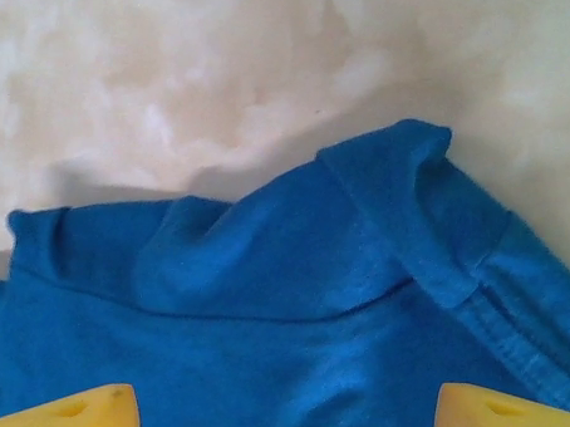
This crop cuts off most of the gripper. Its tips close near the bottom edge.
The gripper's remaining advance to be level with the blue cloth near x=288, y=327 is 55 mm.
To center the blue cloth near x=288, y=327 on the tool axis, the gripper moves 1 mm to the right and 23 mm down.
